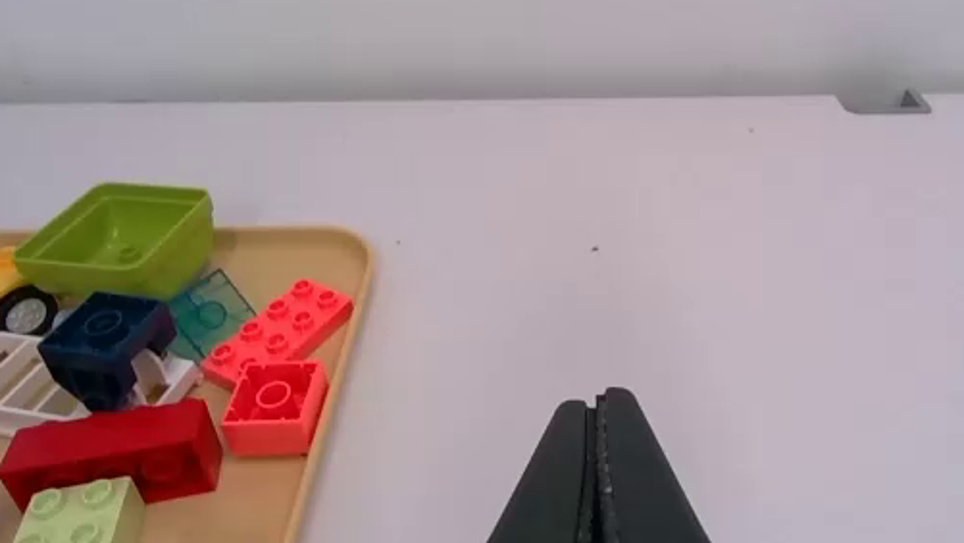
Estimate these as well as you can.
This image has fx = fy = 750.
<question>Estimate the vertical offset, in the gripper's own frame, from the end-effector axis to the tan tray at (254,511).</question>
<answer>down 0.169 metres</answer>
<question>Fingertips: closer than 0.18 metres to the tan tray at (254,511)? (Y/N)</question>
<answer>N</answer>
